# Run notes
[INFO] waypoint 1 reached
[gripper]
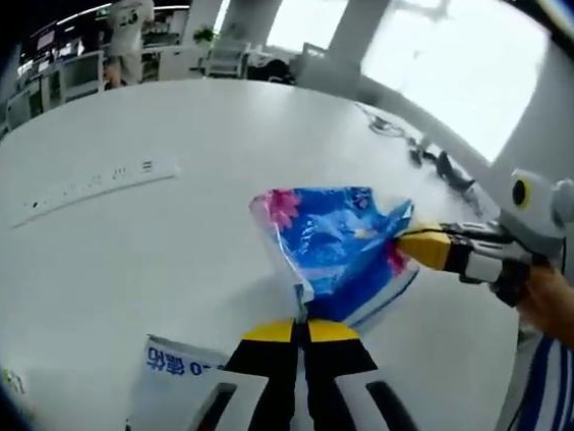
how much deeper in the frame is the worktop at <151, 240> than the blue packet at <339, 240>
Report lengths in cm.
About 3.9 centimeters
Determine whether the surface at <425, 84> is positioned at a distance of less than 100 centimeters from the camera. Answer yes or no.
No
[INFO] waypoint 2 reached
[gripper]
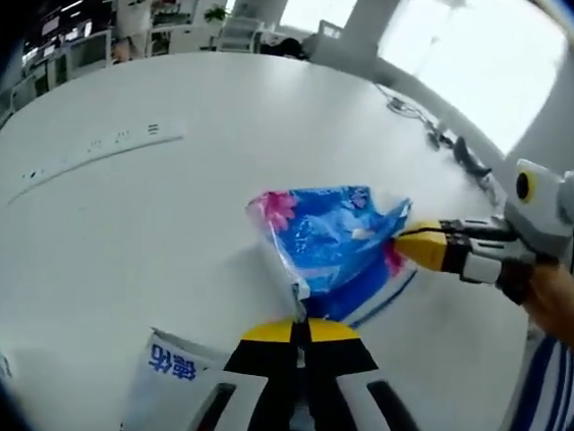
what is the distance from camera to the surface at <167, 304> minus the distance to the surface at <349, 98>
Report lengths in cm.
About -40.2 centimeters
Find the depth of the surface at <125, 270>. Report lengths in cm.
About 11.9 centimeters
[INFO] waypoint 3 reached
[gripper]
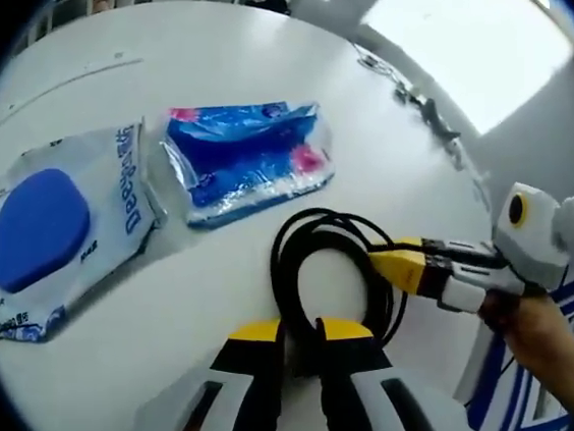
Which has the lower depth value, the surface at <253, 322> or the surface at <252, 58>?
The surface at <253, 322>
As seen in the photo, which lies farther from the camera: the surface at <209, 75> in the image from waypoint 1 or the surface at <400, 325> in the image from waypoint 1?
The surface at <209, 75> in the image from waypoint 1
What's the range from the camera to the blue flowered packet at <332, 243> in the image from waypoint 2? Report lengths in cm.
About 13.4 centimeters
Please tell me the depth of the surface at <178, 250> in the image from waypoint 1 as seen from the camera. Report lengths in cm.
About 18.0 centimeters
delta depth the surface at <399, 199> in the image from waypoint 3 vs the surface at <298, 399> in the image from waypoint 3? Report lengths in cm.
About 14.7 centimeters
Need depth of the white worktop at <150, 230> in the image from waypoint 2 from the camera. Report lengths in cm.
About 14.5 centimeters
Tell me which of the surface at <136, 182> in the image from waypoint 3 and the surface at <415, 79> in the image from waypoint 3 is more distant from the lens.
The surface at <415, 79> in the image from waypoint 3
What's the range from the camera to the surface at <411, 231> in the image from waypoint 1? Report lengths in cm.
About 16.2 centimeters
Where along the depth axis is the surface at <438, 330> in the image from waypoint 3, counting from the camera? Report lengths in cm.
About 18.0 centimeters
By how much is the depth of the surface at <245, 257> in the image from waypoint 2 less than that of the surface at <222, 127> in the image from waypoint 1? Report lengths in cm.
22.0 centimeters
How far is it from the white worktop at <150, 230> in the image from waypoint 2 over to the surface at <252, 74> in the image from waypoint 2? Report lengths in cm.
About 47.2 centimeters
